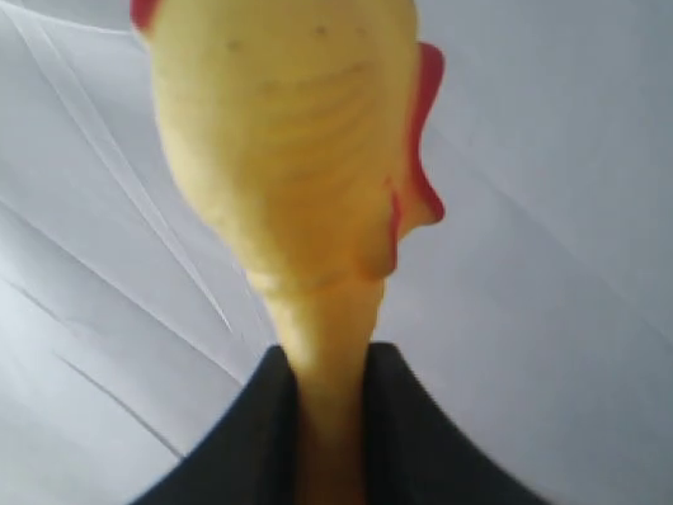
Seen from the camera, the spot at column 14, row 155 lies at a depth of 50.2 cm.
Seen from the camera, the spot at column 466, row 55 lies at a depth of 43.7 cm.
Seen from the camera, the spot at column 479, row 121 lies at a depth of 45.3 cm.
Seen from the camera, the spot at column 126, row 444 lies at a depth of 58.9 cm.
Seen from the camera, the spot at column 408, row 97 lies at a depth of 10.3 cm.
Seen from the camera, the spot at column 432, row 66 lies at a depth of 11.3 cm.
Judging by eye, the spot at column 639, row 314 is 49.3 cm from the camera.
A string stretched from the spot at column 408, row 97 to the spot at column 14, row 155 would measure 48.5 cm.
